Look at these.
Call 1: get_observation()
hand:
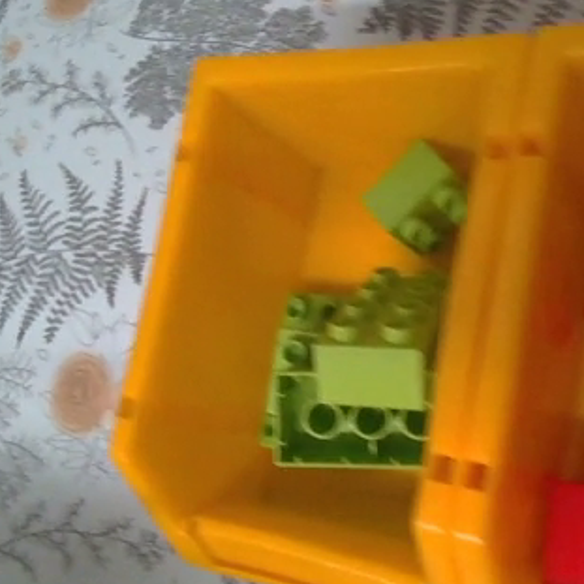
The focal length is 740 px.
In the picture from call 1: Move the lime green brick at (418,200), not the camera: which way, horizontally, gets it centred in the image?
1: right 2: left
2
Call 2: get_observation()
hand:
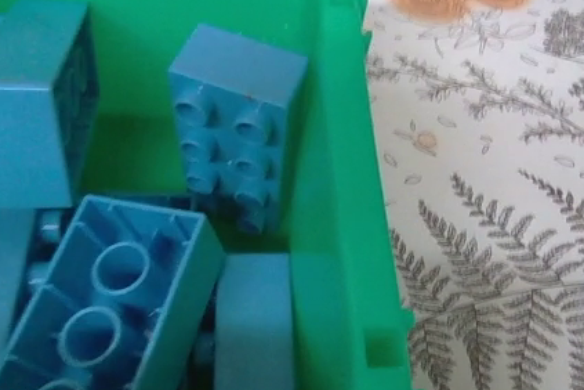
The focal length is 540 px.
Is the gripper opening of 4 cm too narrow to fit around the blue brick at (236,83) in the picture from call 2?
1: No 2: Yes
1
